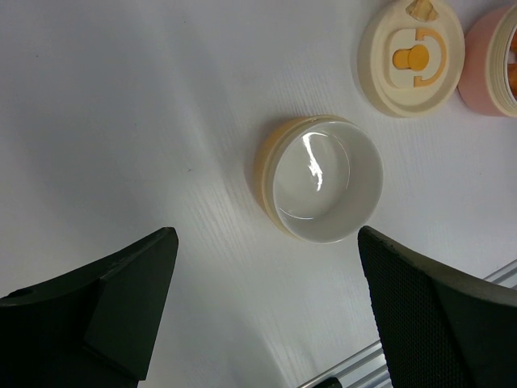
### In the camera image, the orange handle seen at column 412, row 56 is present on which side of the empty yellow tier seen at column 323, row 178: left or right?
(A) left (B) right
(B) right

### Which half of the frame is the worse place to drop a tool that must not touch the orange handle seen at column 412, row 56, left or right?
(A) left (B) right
(B) right

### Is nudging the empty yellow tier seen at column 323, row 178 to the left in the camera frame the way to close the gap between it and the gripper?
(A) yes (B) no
(A) yes

